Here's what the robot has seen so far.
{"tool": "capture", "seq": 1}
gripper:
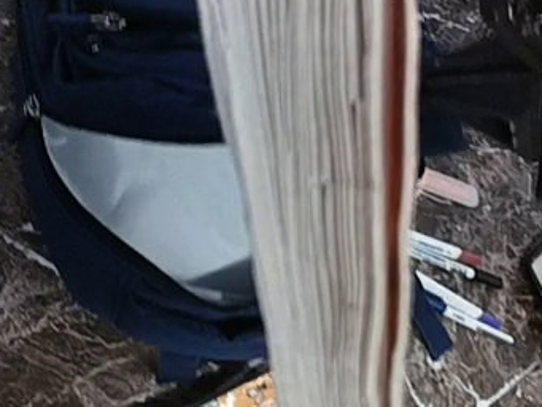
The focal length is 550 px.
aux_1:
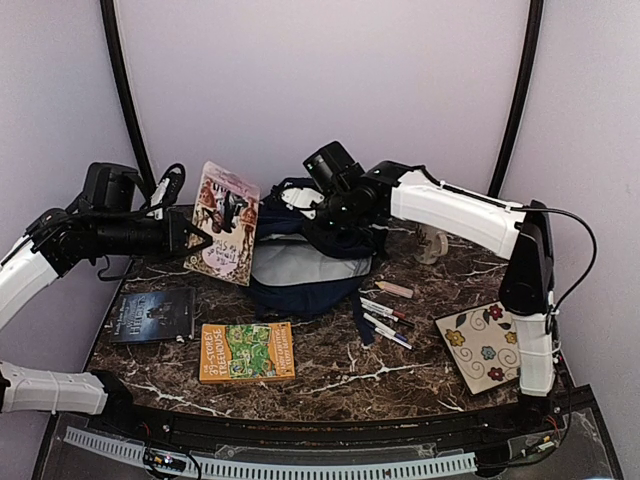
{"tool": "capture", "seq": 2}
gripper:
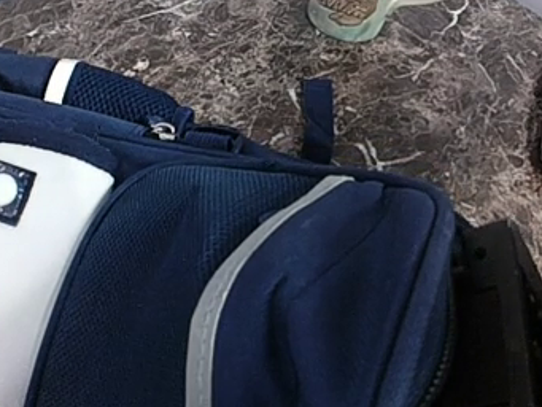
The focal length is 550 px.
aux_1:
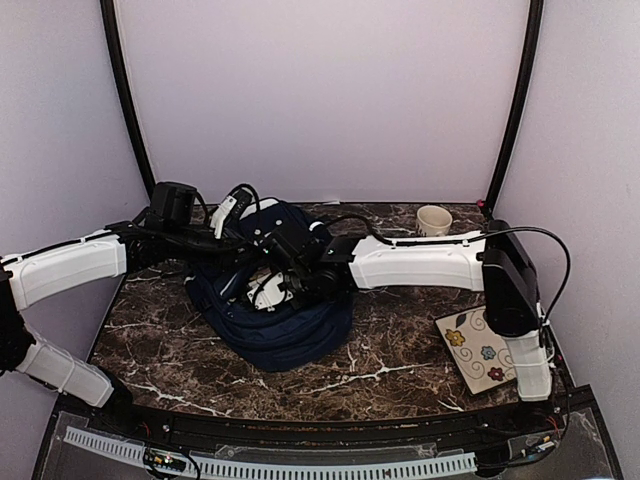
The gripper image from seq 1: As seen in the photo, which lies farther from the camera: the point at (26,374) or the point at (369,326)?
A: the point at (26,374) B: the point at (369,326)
A: the point at (26,374)
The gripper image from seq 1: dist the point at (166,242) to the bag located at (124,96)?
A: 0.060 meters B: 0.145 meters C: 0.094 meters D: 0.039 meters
C: 0.094 meters
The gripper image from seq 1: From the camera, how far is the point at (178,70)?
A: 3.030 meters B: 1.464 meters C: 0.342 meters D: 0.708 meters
C: 0.342 meters
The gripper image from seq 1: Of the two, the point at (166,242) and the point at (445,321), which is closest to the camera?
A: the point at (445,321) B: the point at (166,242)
B: the point at (166,242)
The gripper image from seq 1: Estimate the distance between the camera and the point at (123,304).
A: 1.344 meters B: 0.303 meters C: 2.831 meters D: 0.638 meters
B: 0.303 meters
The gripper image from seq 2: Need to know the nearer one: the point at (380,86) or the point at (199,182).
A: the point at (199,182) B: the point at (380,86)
A: the point at (199,182)
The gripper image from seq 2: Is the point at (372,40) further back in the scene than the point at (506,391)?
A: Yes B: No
A: Yes
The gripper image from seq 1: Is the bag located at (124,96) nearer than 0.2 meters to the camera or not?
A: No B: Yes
A: No
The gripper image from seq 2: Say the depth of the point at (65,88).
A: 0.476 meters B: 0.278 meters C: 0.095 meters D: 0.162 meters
B: 0.278 meters
